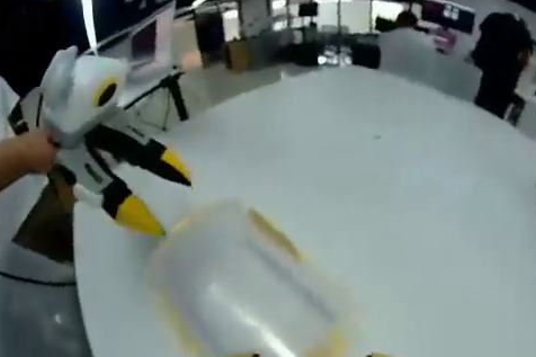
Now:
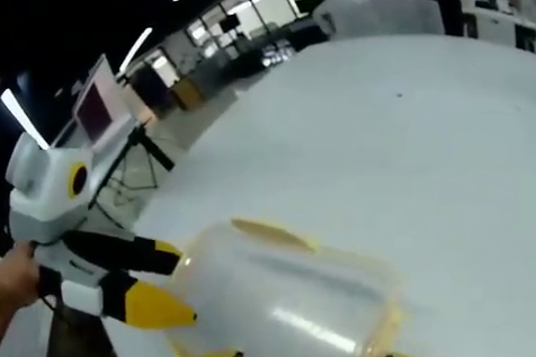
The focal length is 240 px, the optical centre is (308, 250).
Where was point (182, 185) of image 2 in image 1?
[187, 138]
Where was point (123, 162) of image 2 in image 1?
[147, 98]
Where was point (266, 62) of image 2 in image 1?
[321, 60]
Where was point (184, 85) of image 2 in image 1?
[240, 46]
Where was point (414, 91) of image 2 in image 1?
[392, 138]
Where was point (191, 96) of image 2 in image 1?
[241, 59]
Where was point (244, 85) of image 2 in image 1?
[292, 71]
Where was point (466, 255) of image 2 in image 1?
[332, 267]
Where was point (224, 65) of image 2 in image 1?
[284, 45]
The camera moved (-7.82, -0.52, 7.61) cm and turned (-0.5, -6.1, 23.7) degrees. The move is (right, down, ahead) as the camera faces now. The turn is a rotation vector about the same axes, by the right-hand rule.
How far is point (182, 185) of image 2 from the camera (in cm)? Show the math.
In image 1: (187, 138)
Lens distortion: too large to triangulate
Estimated depth ≈ 42.6 cm
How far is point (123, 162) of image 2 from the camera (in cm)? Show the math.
In image 1: (147, 98)
Lens distortion: too large to triangulate
Estimated depth ≈ 64.3 cm
